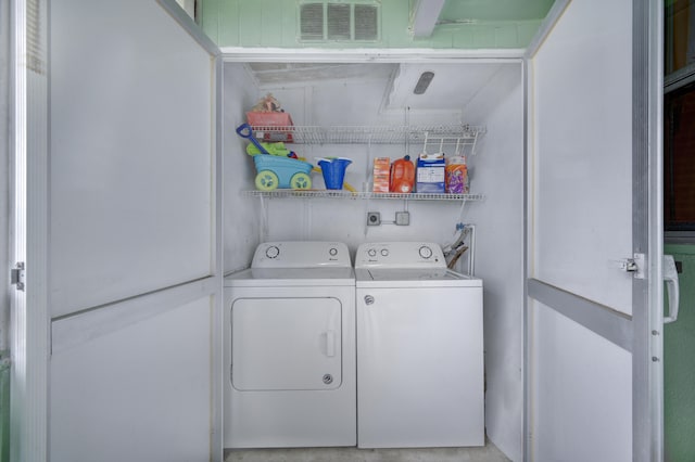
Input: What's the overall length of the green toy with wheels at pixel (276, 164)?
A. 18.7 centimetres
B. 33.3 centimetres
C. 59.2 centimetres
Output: C
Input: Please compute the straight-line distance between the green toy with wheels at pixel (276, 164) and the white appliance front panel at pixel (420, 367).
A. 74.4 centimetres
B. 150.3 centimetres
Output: B
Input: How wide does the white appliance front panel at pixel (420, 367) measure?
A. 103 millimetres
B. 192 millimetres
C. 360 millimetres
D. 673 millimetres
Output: D
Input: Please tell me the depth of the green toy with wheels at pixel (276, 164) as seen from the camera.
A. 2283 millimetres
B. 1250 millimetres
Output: A
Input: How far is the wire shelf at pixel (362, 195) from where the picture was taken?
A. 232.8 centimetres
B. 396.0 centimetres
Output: A
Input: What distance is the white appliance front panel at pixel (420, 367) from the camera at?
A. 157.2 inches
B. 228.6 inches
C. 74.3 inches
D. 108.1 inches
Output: C
